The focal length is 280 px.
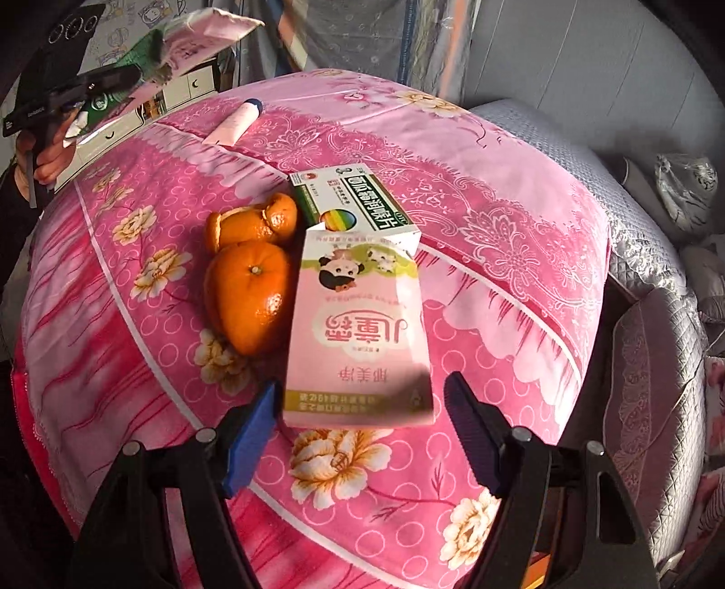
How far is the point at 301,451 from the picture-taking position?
0.376 ft

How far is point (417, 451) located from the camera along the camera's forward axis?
120 mm

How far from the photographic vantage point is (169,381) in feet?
0.413

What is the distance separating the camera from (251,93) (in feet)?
1.223

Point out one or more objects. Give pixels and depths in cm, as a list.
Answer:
- pink tube (236, 120): 27.3 cm
- pink box (358, 335): 12.0 cm
- green-white medicine box (358, 204): 18.1 cm
- table (499, 227): 21.5 cm

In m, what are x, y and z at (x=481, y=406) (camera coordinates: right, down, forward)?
(0.042, 0.035, 0.088)

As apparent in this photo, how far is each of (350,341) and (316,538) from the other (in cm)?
9.6

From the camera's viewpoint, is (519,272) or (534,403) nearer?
(534,403)

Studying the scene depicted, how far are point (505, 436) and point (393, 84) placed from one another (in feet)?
2.028

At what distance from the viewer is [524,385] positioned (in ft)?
0.474

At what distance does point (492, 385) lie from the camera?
0.142 meters

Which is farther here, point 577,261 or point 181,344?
point 577,261

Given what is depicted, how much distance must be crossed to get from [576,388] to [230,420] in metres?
0.231

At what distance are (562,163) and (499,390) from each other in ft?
3.160

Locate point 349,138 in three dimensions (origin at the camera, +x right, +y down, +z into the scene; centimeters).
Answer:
(-1.5, -19.6, 27.8)

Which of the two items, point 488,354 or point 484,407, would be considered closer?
point 484,407

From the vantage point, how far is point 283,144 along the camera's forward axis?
0.268m

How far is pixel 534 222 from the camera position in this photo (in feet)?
0.737
